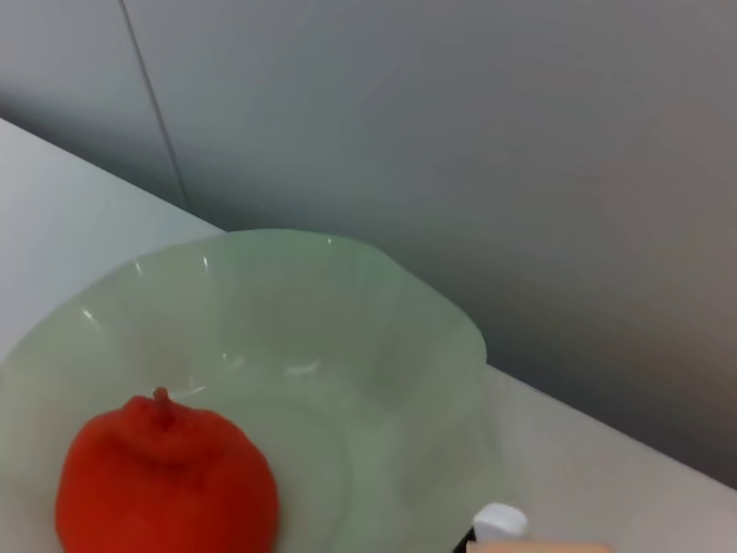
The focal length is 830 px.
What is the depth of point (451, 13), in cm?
33.3
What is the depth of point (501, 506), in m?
0.220
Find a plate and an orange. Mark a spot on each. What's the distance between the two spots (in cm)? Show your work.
Plate: at (347, 306), depth: about 39.0 cm
Orange: at (167, 491), depth: about 30.6 cm
Offset across the image: about 8.9 cm
Depth offset = 39.0 - 30.6 = 8.4 cm
Straight-line distance = sqrt(offset across the image^2 + depth offset^2) = sqrt(8.9^2 + 8.4^2) = 12.2 cm
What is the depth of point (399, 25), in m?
0.355
